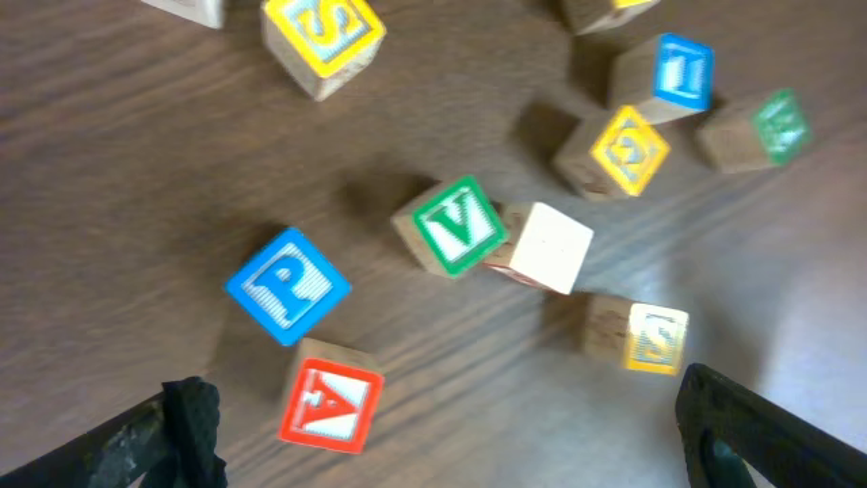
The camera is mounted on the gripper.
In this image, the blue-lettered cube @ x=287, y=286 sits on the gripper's left.
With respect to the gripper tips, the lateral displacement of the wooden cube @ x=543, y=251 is 5 centimeters to the right.
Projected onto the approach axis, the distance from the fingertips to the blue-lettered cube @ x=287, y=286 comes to 6 centimeters.
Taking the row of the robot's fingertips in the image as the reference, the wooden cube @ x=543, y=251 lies above it.
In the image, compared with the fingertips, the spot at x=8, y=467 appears lower.
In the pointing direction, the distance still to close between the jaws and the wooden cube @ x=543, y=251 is 9 centimeters.
